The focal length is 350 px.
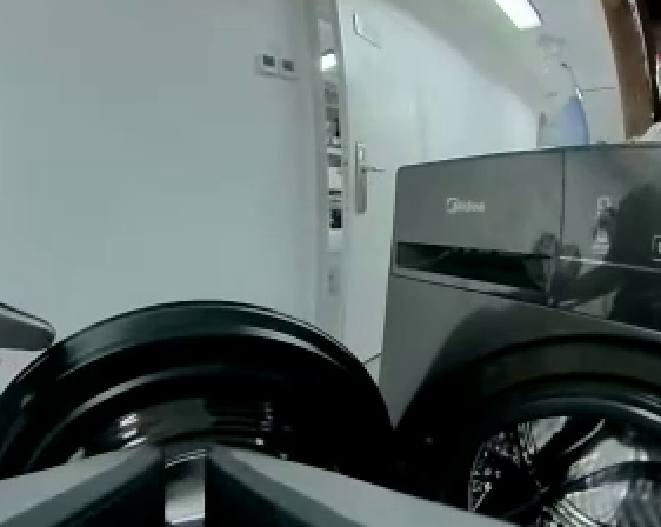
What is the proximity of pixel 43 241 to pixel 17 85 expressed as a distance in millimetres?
551

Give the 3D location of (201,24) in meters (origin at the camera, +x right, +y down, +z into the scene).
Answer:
(-0.451, -0.994, 1.245)

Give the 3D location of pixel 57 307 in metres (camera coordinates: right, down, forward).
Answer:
(-0.893, 0.147, 0.938)

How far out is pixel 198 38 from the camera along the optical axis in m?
1.243

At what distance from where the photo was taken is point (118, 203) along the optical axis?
1079 mm

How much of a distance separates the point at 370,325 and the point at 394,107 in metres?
1.192

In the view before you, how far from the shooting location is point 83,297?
1.005 m

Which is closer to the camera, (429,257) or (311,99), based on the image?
(429,257)

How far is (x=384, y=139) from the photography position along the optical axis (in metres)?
1.924

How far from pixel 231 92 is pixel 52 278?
1.032 meters

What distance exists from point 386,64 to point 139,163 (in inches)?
58.85

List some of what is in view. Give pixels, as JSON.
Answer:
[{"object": "door", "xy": [187, 391]}]

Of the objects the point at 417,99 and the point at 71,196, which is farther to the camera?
the point at 417,99

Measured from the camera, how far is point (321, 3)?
165.9cm

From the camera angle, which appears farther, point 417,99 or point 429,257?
point 417,99

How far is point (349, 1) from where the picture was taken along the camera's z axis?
1.699 metres

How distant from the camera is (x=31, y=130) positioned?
0.835 metres

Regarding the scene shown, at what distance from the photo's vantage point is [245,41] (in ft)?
4.582
